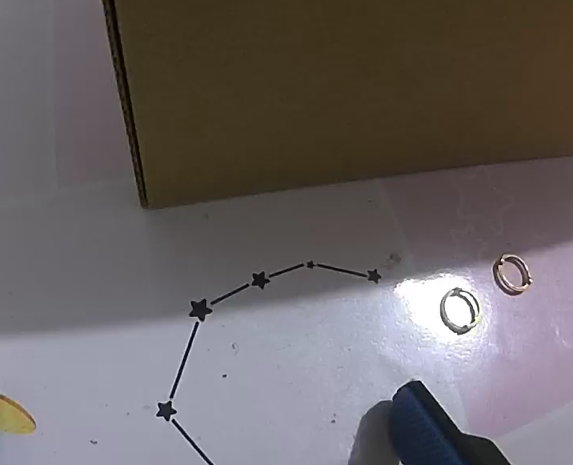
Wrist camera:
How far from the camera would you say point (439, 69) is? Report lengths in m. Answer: Around 0.108 meters
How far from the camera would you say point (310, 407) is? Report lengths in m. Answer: Around 0.115 meters
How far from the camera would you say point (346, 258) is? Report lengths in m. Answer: Around 0.136 meters
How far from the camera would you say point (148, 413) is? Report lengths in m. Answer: Around 0.107 meters
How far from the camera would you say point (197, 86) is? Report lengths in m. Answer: Around 0.095 meters
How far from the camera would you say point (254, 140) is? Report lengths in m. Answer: Around 0.117 meters
